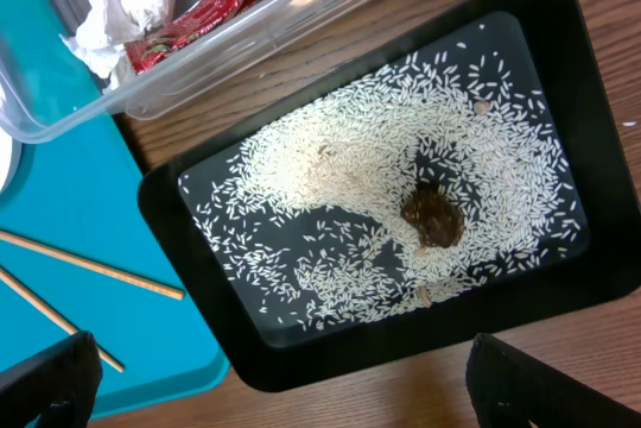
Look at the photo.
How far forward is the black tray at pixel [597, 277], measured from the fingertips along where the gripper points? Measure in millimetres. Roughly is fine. 133 mm in the pointing direction.
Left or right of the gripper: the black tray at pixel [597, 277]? Right!
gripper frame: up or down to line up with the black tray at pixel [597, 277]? Go down.
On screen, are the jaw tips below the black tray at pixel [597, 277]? Yes.
